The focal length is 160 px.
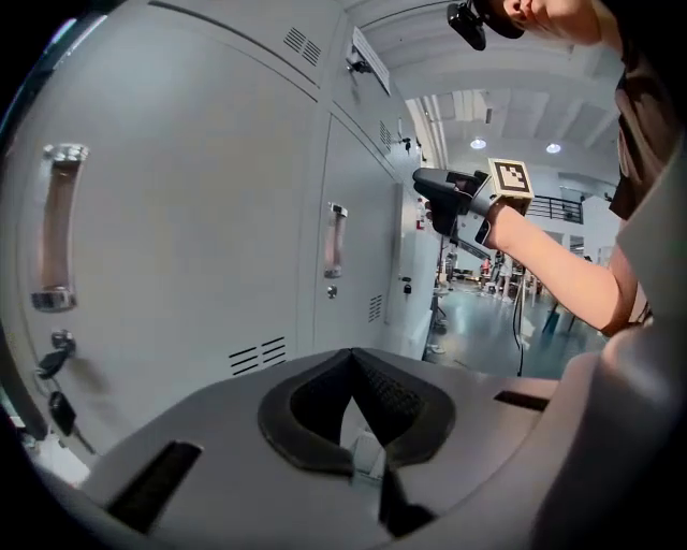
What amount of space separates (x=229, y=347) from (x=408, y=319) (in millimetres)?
701

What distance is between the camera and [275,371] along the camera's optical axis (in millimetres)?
74

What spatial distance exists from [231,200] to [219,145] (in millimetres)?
49

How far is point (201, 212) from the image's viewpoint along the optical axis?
0.310 feet

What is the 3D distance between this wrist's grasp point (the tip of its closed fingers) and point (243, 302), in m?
0.107

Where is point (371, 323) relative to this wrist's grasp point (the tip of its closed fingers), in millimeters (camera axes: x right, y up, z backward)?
(52, -69, -264)

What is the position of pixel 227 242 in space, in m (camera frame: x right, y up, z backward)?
(-0.098, 0.025, -0.115)

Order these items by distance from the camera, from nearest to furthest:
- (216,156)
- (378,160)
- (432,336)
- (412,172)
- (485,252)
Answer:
(216,156) < (485,252) < (378,160) < (412,172) < (432,336)

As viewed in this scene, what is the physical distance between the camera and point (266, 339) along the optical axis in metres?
0.154

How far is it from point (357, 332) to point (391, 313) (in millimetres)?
178

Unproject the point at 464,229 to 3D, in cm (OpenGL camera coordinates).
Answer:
(17.4, 6.4, -20.7)

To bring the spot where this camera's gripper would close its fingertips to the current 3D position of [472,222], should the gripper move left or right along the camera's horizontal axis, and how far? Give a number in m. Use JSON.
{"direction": "right", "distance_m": 0.175}

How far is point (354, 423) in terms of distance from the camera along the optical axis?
38.4cm

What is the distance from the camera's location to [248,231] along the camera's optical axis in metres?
0.129

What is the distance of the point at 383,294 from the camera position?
42.0 centimetres

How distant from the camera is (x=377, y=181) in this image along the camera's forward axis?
0.325 meters

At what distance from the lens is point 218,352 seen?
0.112 meters

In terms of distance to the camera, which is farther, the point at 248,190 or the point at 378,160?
the point at 378,160

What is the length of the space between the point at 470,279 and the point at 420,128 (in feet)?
16.241

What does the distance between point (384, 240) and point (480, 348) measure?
6.187ft

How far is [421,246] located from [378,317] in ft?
1.462

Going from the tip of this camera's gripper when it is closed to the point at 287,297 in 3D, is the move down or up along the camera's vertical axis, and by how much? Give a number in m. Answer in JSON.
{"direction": "up", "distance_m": 0.026}

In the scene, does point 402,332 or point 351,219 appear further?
point 402,332

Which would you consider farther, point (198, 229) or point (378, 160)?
point (378, 160)

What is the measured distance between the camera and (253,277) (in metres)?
0.139

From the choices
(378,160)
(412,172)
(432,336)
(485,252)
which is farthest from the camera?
(432,336)

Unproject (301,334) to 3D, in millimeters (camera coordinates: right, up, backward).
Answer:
(-58, -79, -195)
